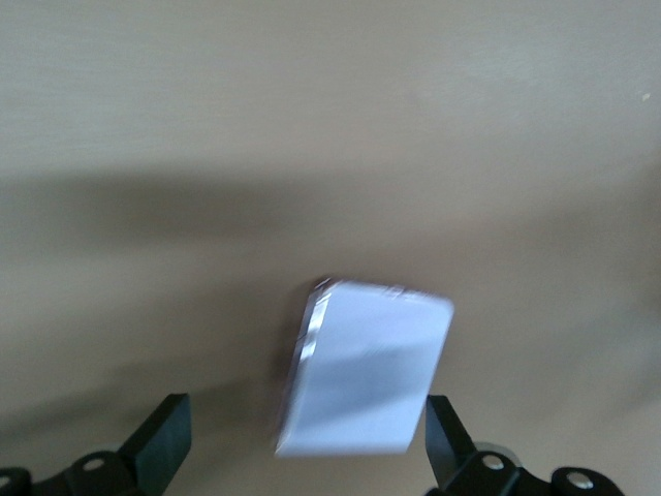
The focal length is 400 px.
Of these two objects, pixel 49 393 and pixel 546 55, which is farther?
pixel 546 55

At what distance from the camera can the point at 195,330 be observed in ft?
0.58

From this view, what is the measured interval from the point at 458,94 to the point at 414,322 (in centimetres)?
12.1

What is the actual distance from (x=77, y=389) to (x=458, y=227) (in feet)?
0.65

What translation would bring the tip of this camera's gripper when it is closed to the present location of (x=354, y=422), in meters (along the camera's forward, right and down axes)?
(0.046, 0.021, 0.027)

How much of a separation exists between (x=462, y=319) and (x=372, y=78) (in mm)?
149

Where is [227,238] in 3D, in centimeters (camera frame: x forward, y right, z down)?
(17.3, -4.6, -0.6)

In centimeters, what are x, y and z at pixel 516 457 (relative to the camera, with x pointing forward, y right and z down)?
(29.9, 13.8, 15.4)

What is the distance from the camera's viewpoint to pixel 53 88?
0.446ft

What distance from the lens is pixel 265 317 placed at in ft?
0.62

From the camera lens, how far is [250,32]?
0.16 metres

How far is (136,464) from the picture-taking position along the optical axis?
113 mm

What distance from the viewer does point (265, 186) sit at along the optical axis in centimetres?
17.5

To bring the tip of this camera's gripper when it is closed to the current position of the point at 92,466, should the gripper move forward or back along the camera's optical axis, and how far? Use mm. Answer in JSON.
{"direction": "back", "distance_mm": 61}

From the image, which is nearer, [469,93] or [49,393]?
[49,393]

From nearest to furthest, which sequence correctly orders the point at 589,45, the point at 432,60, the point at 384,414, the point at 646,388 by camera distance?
1. the point at 432,60
2. the point at 384,414
3. the point at 589,45
4. the point at 646,388

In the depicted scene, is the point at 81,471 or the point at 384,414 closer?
the point at 81,471

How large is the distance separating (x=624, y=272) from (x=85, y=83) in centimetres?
36.5

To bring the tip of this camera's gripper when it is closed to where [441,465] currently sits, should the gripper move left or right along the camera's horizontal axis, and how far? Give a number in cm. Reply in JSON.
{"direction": "right", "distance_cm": 4.4}

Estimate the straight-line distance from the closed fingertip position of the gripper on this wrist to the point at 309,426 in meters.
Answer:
0.04

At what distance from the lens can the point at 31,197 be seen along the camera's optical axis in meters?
0.14

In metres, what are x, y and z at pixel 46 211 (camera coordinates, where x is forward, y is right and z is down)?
(0.143, -0.103, -0.015)

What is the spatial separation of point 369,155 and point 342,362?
0.10m

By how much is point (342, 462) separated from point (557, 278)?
0.19m

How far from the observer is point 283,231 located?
183 mm

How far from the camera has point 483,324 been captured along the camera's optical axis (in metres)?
0.25

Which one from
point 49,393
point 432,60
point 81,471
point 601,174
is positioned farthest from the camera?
point 601,174
